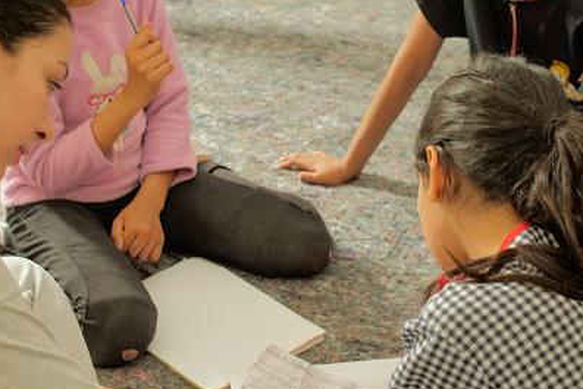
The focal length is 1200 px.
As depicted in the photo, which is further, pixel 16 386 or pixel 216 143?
pixel 216 143

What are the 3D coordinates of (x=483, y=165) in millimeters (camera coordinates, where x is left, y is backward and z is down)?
(-165, -1024, -25)

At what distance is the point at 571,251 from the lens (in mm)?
967

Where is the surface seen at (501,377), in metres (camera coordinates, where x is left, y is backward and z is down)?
(-0.16, -0.93, 0.14)

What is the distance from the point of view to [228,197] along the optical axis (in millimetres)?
1737

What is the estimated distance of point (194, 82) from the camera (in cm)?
231

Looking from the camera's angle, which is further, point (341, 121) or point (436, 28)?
point (341, 121)

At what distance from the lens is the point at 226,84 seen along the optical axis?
2307 millimetres

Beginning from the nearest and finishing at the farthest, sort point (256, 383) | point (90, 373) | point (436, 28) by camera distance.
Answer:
point (90, 373)
point (256, 383)
point (436, 28)

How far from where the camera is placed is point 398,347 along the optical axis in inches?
61.8

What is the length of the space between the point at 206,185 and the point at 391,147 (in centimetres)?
44

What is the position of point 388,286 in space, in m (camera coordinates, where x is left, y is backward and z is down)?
(-0.14, -1.71, 0.13)

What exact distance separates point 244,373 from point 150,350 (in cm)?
14

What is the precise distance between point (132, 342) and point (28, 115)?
54 centimetres

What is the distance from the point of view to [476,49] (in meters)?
1.75

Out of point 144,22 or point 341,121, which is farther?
point 341,121

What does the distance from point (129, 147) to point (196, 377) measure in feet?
1.24

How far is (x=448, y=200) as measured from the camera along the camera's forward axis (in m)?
1.07

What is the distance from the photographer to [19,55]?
102 cm

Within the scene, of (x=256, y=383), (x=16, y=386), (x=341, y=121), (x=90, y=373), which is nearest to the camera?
(x=16, y=386)

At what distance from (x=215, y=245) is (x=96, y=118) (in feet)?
0.89

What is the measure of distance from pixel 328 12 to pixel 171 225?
100 centimetres

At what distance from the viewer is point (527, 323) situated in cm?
93
